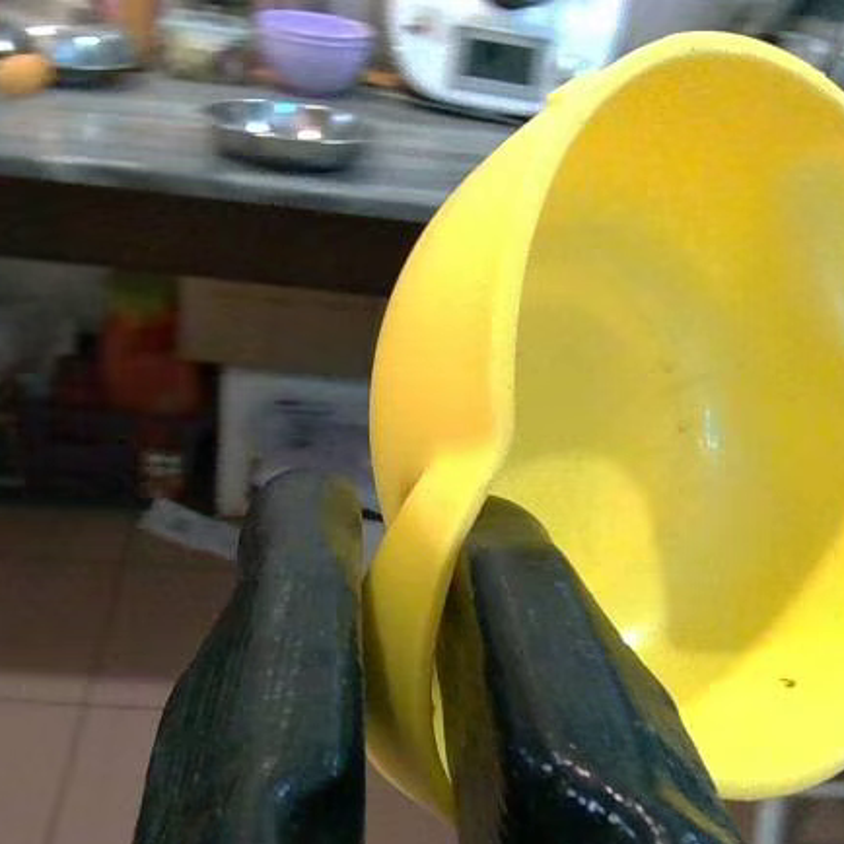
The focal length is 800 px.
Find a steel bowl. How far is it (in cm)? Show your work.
Position in the image: (300, 140)
Edges: (213, 125), (367, 144)
Span in the image = √((367 − 213)² + (144 − 125)²) = 155 px
Real span ≈ 13.2 cm
Depth = focal length × real span ÷ span in the image = 800 × 13.2 ÷ 155 = 68.1 cm
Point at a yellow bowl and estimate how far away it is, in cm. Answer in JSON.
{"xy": [671, 331], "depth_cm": 16.9}
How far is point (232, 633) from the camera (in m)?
0.07
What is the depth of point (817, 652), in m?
0.15
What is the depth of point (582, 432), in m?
0.17
